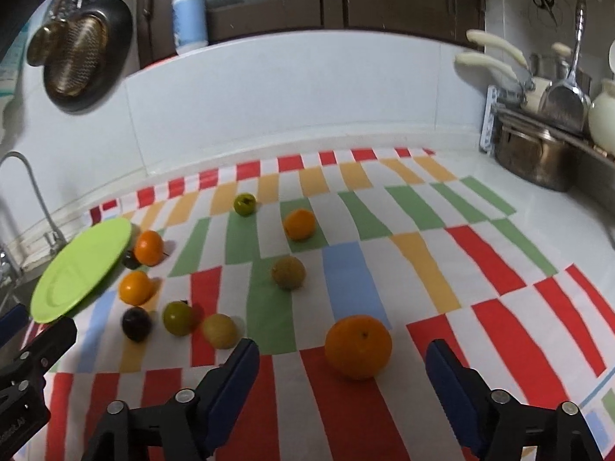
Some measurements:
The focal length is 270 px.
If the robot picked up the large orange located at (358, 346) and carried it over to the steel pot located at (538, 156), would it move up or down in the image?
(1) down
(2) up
(2)
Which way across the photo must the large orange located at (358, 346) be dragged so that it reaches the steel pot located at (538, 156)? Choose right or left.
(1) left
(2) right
(2)
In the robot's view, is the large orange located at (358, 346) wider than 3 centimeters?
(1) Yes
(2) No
(1)
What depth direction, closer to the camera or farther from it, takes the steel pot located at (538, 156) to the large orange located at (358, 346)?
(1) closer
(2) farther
(1)
